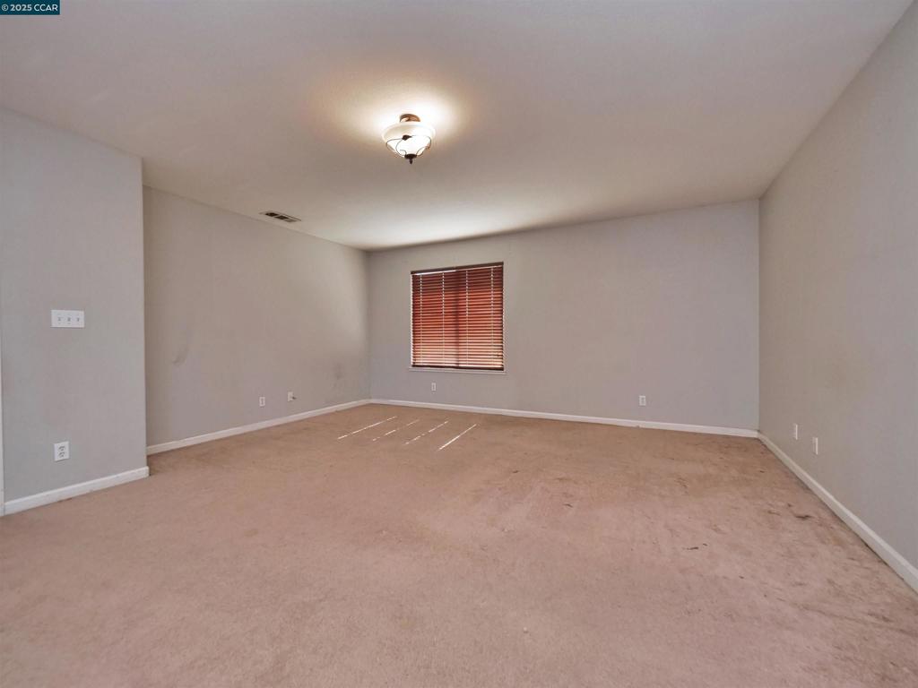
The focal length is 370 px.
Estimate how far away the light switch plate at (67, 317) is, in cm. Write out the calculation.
Opposite edges: (50, 318), (84, 319)
Real span: about 23.0 cm
Apparent span = sqrt((84 - 50)^2 + (319 - 318)^2) = 34 px
Depth = focal length * real span / apparent span = 370 * 23.0 / 34 = 250.3 cm
